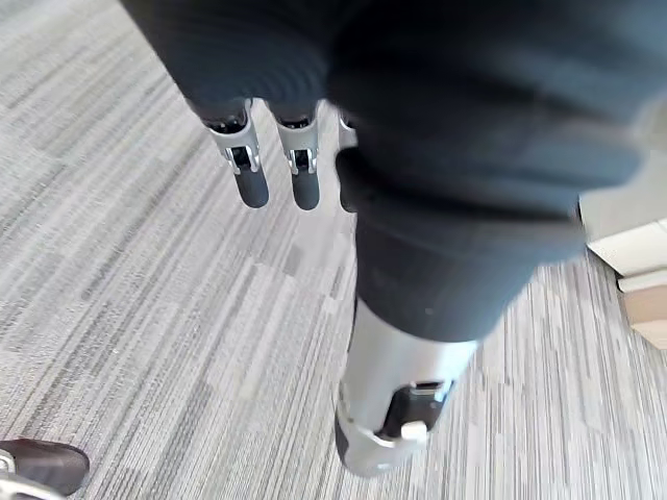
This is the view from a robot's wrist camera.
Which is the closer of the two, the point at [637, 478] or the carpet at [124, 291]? carpet at [124, 291]
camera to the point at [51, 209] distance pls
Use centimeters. 49.7
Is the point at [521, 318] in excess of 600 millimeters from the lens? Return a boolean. true
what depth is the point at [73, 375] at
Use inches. 17.7
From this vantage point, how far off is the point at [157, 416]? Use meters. 0.486
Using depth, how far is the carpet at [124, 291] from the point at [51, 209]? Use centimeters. 16.8
